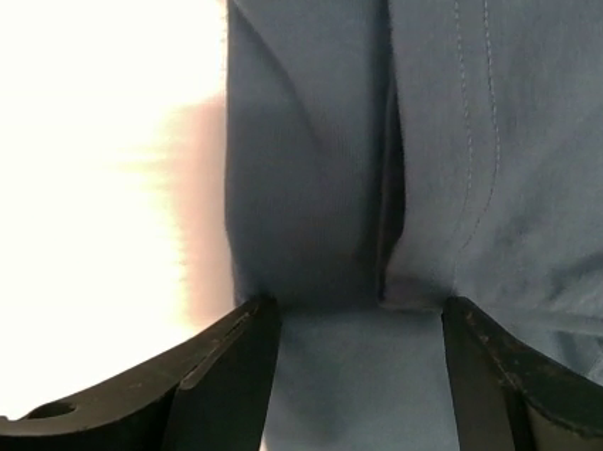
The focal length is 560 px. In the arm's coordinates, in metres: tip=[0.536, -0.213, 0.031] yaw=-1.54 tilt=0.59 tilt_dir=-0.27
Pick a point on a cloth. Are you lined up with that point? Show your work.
Cloth: pixel (596, 74)
Spot straight below the gripper: (356, 306)
Gap right in the image ≈ 0.051 m
Gap up in the image ≈ 0.059 m
Image right, in the arm's axes = (cos(yaw), sin(yaw)) = (cos(-1.54), sin(-1.54)) = (0.031, -1.000)
Image up, in the arm's axes = (-sin(yaw), cos(yaw)) = (1.000, 0.031)
Move = gap right × image right + gap up × image up = 0.051 × (0.031, -1.000) + 0.059 × (1.000, 0.031) = (0.061, -0.049) m
New position = tip + move = (0.536, -0.213) + (0.061, -0.049) = (0.597, -0.262) m
Length of the move = √(0.061² + (-0.049)²) = 0.078 m
Lined up (within 0.02 m)? 0.078 ≥ 0.02, so no
